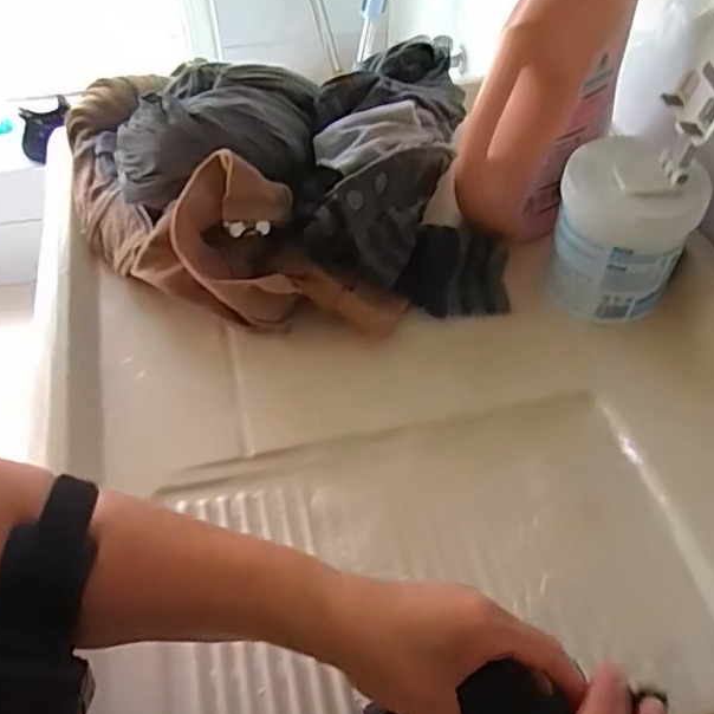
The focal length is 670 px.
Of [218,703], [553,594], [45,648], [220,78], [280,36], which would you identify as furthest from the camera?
[280,36]

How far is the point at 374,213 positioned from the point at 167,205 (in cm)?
17.7

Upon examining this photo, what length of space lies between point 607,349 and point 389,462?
0.705ft

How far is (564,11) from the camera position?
49.8 centimetres

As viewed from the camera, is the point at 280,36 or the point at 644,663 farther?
the point at 280,36

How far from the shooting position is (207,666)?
1.341ft

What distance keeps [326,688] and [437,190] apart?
488 mm

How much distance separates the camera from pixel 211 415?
576 millimetres

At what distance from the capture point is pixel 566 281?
0.58 m

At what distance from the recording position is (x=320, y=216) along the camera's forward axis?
57.8 centimetres

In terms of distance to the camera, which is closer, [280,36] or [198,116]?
[198,116]

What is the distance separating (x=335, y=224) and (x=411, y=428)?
0.19 meters

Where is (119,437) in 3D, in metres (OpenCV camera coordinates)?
(-0.194, 0.066, 0.554)

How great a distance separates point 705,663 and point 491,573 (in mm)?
147

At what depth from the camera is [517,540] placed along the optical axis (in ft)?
1.57

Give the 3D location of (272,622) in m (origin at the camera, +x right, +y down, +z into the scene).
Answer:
(-0.041, 0.130, 0.327)

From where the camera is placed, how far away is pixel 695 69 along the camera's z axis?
18.82 inches

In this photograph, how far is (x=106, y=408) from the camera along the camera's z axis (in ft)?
1.81

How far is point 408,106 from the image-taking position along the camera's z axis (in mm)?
621

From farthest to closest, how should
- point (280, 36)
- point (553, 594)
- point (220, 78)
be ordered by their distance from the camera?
point (280, 36), point (220, 78), point (553, 594)

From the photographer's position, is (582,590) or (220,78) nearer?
(582,590)

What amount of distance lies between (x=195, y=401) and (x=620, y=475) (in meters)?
0.35

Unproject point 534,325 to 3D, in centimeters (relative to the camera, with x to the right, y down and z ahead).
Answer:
(15.8, -2.8, 59.2)
